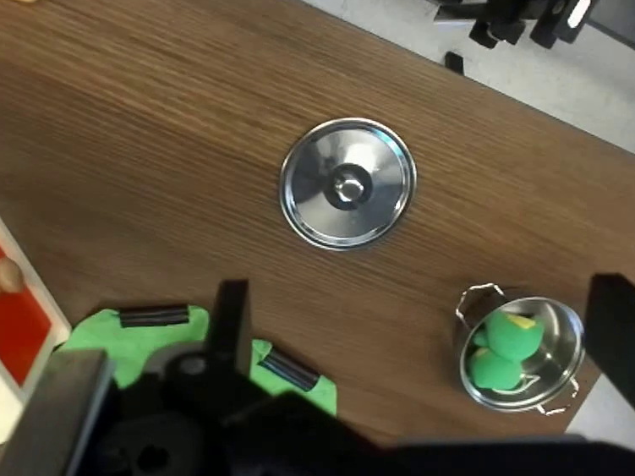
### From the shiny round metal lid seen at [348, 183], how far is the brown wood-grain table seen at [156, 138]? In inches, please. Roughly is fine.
5 inches

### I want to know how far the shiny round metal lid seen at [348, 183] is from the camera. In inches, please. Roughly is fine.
17 inches

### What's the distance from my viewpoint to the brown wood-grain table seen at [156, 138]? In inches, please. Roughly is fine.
16 inches

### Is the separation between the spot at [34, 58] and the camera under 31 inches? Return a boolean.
true

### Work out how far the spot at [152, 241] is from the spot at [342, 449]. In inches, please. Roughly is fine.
15 inches

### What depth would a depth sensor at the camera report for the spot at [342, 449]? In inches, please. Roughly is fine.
3 inches

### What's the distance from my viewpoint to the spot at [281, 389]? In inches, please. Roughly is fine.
19 inches

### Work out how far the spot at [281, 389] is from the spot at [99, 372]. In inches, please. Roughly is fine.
15 inches

